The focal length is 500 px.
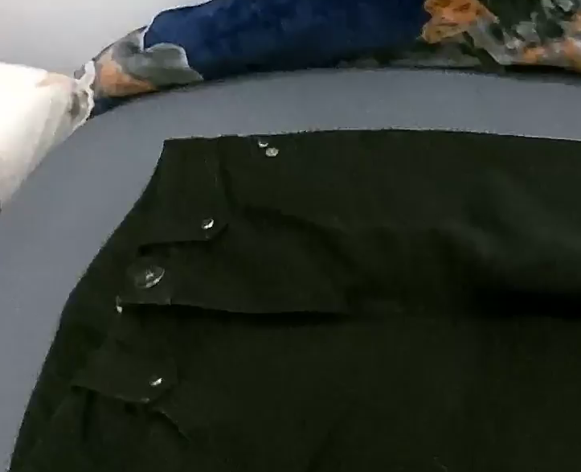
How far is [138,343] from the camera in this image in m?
0.26

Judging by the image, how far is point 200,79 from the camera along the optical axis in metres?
0.56

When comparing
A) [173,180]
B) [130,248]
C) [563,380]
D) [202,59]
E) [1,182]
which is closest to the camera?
[563,380]

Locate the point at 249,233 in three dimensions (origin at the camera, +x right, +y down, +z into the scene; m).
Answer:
(-0.024, -0.002, 0.299)

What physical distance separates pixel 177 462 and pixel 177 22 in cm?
50.6

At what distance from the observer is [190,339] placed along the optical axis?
9.87 inches

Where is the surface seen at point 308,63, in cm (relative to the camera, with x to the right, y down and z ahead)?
(1.4, -19.3, 52.8)

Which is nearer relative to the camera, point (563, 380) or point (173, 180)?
point (563, 380)

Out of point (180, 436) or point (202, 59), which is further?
point (202, 59)

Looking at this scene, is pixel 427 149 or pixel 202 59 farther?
pixel 202 59

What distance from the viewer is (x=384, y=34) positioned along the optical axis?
1.583 ft

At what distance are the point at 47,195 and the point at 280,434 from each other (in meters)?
0.36

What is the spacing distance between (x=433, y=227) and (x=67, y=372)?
0.701 feet

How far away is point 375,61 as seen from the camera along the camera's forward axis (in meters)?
0.52

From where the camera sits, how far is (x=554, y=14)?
426 mm

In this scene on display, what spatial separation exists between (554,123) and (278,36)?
28.7 cm

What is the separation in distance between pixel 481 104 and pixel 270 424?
1.160 feet

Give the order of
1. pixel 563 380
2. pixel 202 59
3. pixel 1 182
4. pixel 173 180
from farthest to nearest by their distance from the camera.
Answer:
pixel 202 59, pixel 1 182, pixel 173 180, pixel 563 380

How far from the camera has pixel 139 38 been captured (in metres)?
0.56

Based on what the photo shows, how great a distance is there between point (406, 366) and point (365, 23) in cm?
38.5

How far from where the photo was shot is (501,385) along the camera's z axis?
20.1cm

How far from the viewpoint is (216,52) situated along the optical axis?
0.53 m

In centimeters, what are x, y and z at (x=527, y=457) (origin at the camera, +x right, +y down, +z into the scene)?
(9.7, 8.8, 17.2)
